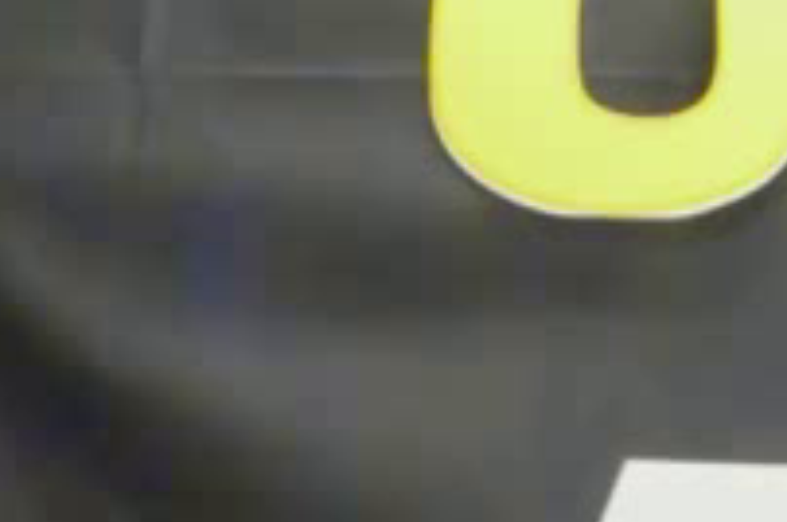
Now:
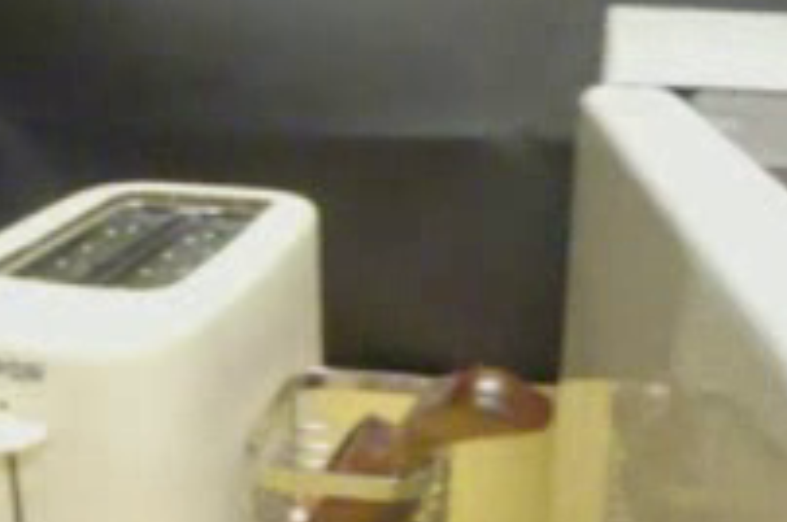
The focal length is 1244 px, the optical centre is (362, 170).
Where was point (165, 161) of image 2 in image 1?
out of view
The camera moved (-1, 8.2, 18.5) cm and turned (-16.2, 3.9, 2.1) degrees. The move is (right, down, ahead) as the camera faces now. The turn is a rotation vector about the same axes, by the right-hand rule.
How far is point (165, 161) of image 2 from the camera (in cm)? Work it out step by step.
Same point in image 1: out of view, so can't triangulate
Depth by eye ≈ 82.1 cm
